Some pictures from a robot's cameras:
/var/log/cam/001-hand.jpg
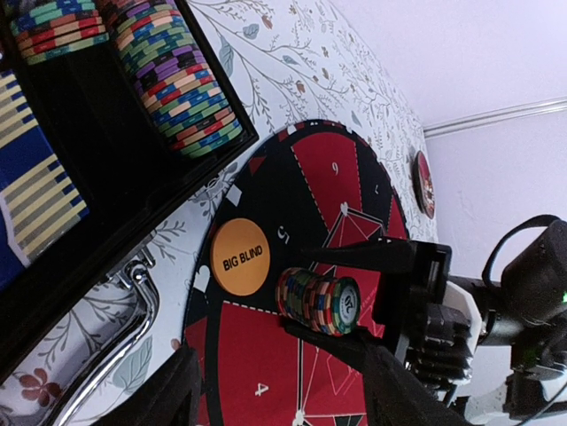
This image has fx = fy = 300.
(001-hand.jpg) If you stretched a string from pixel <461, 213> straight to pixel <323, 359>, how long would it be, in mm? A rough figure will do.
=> about 744 mm
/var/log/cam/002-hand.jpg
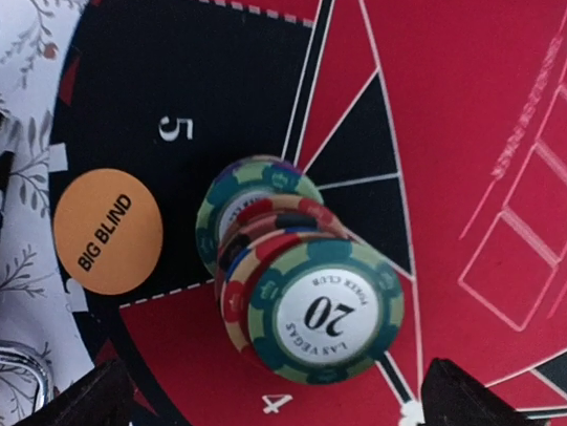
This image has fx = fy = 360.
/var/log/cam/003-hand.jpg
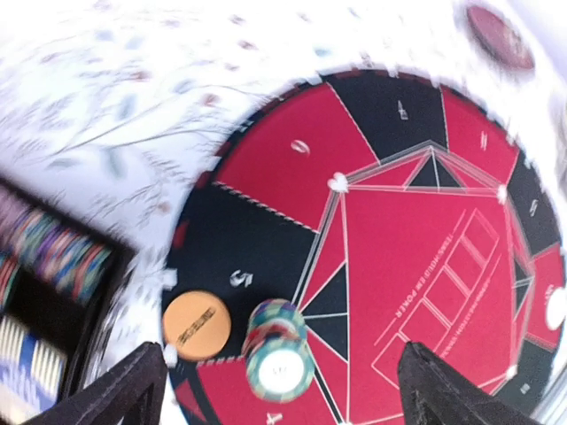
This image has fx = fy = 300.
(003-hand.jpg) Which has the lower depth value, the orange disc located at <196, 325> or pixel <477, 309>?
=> the orange disc located at <196, 325>
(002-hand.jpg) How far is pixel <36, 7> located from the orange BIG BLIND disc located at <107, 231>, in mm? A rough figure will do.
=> about 124 mm
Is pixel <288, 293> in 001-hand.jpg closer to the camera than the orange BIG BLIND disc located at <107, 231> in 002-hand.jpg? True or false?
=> false
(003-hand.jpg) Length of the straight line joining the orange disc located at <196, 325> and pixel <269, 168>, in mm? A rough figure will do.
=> about 133 mm
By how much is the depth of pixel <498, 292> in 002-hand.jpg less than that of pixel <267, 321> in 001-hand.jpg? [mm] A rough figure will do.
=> 67 mm
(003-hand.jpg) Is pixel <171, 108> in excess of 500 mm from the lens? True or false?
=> false
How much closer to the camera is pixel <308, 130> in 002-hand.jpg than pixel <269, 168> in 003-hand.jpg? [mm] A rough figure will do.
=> 110 mm
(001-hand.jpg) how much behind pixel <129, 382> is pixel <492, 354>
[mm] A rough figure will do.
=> about 536 mm
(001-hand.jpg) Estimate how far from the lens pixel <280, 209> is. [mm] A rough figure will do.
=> about 228 mm
